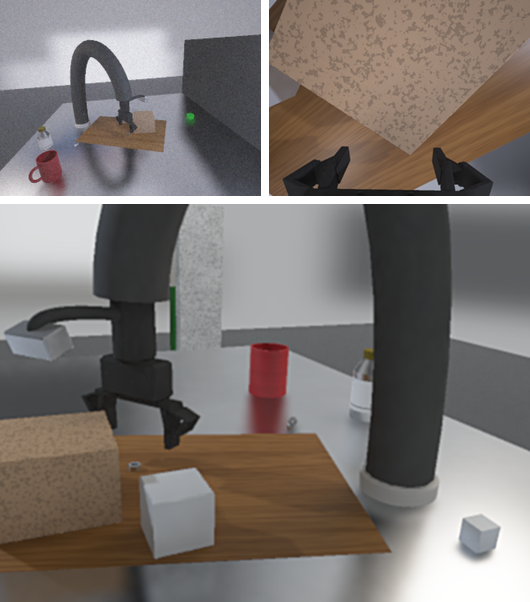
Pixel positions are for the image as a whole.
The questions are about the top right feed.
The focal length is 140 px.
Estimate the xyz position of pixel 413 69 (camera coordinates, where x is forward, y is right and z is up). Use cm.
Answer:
(7.7, 0.8, 1.6)

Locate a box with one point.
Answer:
[397, 56]

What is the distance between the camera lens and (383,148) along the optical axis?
0.635 ft

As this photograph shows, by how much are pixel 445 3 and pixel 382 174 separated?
0.726 feet

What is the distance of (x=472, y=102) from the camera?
16.6cm

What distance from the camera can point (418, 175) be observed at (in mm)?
209

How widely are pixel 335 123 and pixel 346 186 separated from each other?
114mm

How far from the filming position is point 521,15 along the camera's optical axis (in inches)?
2.64

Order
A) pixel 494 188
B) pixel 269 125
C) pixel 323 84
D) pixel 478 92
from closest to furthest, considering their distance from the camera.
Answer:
1. pixel 323 84
2. pixel 478 92
3. pixel 269 125
4. pixel 494 188

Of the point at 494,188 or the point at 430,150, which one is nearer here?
the point at 430,150

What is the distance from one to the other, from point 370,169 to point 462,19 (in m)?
0.215

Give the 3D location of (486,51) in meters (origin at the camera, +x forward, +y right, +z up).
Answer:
(0.073, 0.046, 0.024)

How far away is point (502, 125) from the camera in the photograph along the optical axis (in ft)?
0.576

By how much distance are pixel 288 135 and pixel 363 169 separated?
11.4 cm

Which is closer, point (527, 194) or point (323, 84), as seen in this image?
point (323, 84)

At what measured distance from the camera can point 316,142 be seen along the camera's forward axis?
193mm

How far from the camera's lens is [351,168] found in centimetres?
20.8

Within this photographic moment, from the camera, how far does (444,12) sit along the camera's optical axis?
68mm
